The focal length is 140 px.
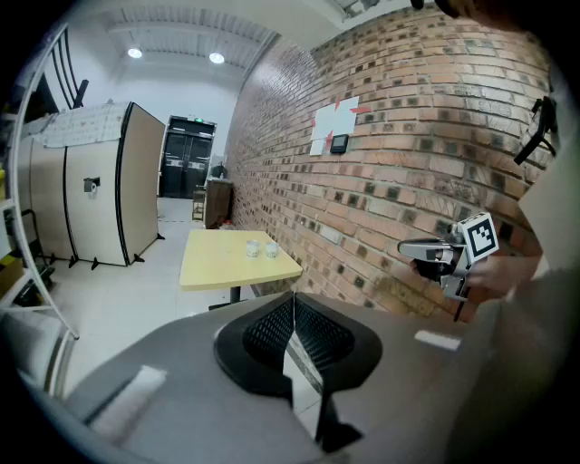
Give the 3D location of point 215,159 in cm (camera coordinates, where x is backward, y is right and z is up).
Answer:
(-408.1, -262.7, 232.5)

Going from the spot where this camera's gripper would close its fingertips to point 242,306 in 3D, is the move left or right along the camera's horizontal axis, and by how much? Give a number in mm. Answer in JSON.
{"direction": "left", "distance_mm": 42}

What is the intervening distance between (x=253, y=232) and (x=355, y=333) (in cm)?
113.8

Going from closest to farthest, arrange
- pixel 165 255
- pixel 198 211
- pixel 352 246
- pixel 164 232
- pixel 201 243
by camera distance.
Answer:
pixel 352 246 → pixel 201 243 → pixel 165 255 → pixel 164 232 → pixel 198 211

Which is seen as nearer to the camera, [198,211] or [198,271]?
[198,271]

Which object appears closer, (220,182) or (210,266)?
(210,266)

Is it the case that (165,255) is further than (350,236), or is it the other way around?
(165,255)

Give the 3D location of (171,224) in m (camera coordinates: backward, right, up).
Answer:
(-2.434, -2.623, 0.065)

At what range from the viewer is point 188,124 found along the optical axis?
3.647 meters

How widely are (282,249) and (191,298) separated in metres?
1.067

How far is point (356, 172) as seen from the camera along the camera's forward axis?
0.517m

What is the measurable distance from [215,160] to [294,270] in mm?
4964

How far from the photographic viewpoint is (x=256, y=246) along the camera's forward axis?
2.415 feet

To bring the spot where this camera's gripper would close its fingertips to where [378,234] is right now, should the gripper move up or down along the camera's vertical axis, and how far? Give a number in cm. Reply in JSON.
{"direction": "up", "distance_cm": 2.8}

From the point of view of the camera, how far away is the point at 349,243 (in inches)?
21.54

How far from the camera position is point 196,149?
422.7cm

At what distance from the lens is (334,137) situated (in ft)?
1.914

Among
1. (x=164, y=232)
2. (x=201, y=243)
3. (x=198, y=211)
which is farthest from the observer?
(x=198, y=211)

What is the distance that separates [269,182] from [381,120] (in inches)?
37.56

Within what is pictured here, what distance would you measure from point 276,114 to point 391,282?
1595 millimetres

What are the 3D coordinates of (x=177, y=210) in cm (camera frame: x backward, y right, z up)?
(-326.8, -330.6, 48.0)

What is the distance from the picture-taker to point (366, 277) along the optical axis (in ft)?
1.557

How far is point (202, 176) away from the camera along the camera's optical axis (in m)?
4.729

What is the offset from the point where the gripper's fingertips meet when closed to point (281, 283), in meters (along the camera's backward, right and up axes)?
(-0.873, -0.084, -0.369)

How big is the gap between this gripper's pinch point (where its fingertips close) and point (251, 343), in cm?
5.8

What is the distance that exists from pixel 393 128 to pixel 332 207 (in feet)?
1.377

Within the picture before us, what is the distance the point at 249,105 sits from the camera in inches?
86.09
